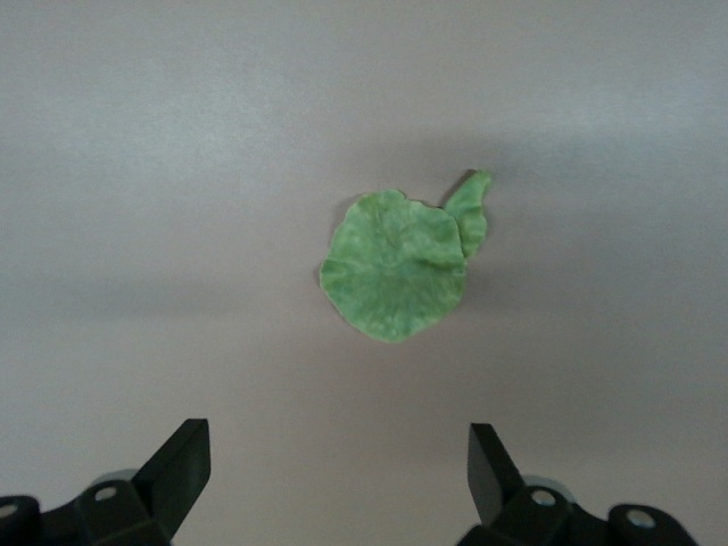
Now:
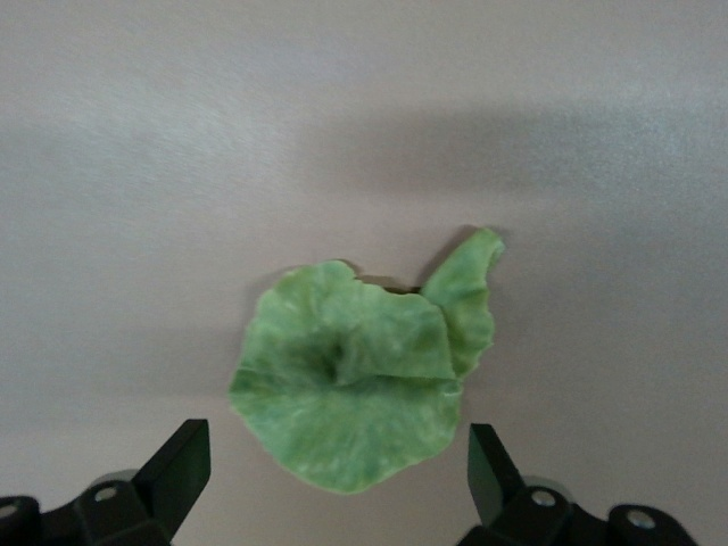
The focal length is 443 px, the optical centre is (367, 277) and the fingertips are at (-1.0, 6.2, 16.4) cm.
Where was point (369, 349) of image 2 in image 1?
[411, 242]
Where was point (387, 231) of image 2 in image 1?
[423, 173]
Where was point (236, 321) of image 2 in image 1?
[327, 226]
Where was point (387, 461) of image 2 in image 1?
[418, 320]
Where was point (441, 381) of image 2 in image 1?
[453, 266]
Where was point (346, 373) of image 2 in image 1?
[395, 259]
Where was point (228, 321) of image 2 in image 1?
[322, 226]
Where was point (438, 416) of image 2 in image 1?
[451, 286]
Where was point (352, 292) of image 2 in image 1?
[402, 207]
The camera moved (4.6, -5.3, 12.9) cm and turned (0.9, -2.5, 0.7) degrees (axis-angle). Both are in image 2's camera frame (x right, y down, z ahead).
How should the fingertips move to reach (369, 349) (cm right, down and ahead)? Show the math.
Same point in image 1: (411, 242)
Lens distortion: small
Corrected for the turn = (411, 242) rotated by (-0.9, 2.5, -0.7) degrees = (430, 248)
Parallax in y = 248 − 349 = -101 px
Pixels from centre = 248 − 277 = -29 px
Depth = (focal length × move down − pixels from centre × move ahead) ÷ parallax = (443 × (-5.3) − (-29) × 12.9) ÷ (-101) = (-2347.9 − (-374.1)) ÷ (-101) = -1973.8 ÷ (-101) = 19.5 cm
Right of the camera = (x − centre x) × depth ÷ focal length = (369 − 367) × 19.5 ÷ 443 = 0.1 cm
Down from the camera = (y − centre y) × depth ÷ focal length = (349 − 277) × 19.5 ÷ 443 = 3.2 cm
From the fingertips = (right, down, depth) − fingertips = (0.1, 3.2, 19.5) − (-1.0, 6.2, 16.4) = (1.1, -3.0, 3.1) cm
Between the fingers? no
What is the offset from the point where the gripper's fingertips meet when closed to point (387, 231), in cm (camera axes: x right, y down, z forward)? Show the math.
Same point in image 1: (423, 173)
Lens distortion: small
Corrected for the turn = (423, 173) rotated by (-0.9, 2.5, -0.7) degrees = (441, 179)
Parallax in x = 441 − 387 = 54 px
Pixels from centre = 441 − 367 = 74 px
Depth = (focal length × move right − pixels from centre × move ahead) ÷ parallax = (443 × 4.6 − 74 × 12.9) ÷ 54 = (2037.8 − 954.6) ÷ 54 = 1083.2 ÷ 54 = 20.1 cm
Right of the camera = (x − centre x) × depth ÷ focal length = (387 − 367) × 20.1 ÷ 443 = 0.9 cm
Down from the camera = (y − centre y) × depth ÷ focal length = (231 − 277) × 20.1 ÷ 443 = -2.1 cm
From the fingertips = (right, down, depth) − fingertips = (0.9, -2.1, 20.1) − (-1.0, 6.2, 16.4) = (1.9, -8.3, 3.7) cm
Between the fingers? no
